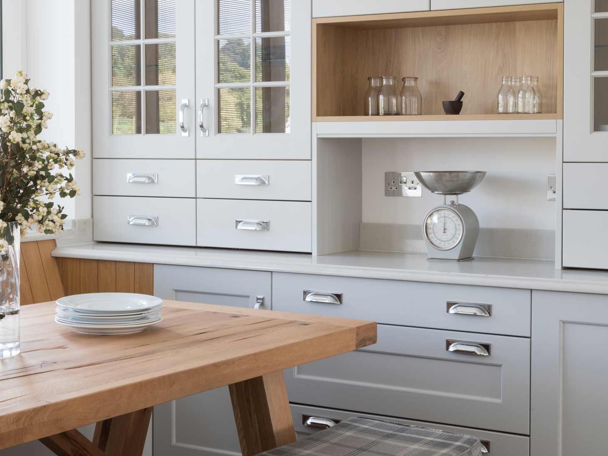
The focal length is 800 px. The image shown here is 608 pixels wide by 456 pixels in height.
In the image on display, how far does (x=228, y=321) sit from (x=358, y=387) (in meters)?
0.87

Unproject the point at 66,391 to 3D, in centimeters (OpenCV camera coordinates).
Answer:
(-40, 27, 132)

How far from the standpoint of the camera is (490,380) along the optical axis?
248 cm

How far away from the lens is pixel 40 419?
1.23 metres

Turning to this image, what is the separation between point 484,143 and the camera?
3101 millimetres

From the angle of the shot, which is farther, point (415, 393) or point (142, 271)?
point (142, 271)

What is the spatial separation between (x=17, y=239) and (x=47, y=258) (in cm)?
173

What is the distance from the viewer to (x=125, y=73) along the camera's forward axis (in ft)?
11.1

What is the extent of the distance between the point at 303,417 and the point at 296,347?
3.80ft

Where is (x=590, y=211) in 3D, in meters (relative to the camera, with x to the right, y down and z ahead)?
(0.92, -0.05, 2.58)

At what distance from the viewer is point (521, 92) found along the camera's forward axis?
9.29ft

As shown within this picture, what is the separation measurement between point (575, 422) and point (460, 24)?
155cm

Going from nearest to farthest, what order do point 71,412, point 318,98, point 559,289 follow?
point 71,412 < point 559,289 < point 318,98

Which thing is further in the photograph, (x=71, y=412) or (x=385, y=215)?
(x=385, y=215)

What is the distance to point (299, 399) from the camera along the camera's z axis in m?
2.79

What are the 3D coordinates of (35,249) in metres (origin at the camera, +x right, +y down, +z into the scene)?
(-1.06, 0.09, 3.16)

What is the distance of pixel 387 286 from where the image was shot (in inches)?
103

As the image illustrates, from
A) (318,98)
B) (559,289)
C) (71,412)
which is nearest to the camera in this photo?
(71,412)

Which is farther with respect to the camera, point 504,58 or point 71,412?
point 504,58

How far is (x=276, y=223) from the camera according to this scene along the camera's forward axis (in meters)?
3.09

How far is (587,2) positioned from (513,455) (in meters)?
1.44

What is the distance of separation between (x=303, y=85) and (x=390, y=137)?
383 mm

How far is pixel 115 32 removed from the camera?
11.1ft
